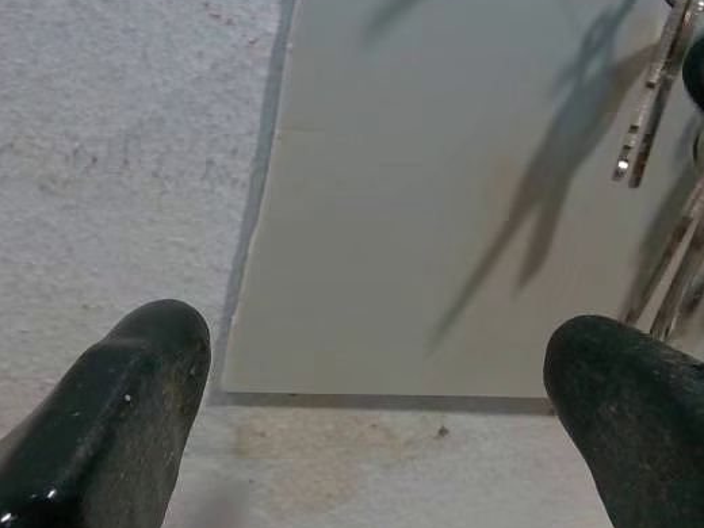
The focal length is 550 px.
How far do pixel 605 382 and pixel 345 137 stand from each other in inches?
3.62

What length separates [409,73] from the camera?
0.146 metres

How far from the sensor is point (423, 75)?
0.148 metres

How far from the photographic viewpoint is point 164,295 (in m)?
0.150

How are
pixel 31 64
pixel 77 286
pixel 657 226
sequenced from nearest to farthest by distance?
pixel 31 64 < pixel 77 286 < pixel 657 226

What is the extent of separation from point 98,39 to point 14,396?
96 mm

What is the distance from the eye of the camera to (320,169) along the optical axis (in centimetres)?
14.9

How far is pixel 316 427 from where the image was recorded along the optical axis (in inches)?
7.26

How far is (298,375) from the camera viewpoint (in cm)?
17.3

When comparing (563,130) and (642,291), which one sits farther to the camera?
(642,291)

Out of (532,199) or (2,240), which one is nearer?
(2,240)

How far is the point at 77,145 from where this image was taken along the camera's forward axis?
5.09 inches

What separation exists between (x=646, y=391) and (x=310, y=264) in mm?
101

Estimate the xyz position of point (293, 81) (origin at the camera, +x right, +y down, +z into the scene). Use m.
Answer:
(-0.015, -0.046, 0.139)

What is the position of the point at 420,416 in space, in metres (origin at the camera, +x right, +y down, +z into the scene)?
(0.025, 0.056, 0.198)

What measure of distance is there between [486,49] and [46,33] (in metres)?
0.108

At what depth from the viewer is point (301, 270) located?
15.8cm

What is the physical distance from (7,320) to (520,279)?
15.3 centimetres

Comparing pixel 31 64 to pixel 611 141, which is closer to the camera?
pixel 31 64

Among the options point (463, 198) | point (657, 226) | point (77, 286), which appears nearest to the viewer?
point (77, 286)

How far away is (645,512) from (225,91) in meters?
0.121

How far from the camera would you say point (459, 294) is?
7.06 inches

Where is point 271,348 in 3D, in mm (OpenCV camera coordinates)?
(-24, 26, 165)
